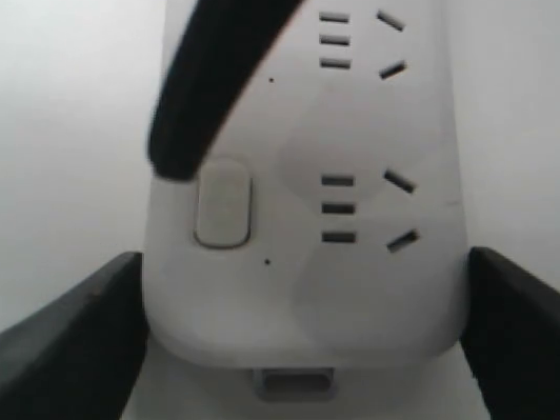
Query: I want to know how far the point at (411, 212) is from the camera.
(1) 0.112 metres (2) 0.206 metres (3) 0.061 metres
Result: (1) 0.112 metres
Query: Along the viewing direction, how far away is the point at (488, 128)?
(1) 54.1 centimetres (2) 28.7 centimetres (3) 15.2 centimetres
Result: (3) 15.2 centimetres
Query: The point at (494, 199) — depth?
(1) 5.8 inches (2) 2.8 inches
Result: (1) 5.8 inches
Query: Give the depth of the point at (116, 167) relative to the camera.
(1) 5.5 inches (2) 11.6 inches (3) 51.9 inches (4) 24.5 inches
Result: (1) 5.5 inches
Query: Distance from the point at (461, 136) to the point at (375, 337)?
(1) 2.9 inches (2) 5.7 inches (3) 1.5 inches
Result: (1) 2.9 inches
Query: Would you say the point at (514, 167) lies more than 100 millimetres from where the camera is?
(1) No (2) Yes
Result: (2) Yes
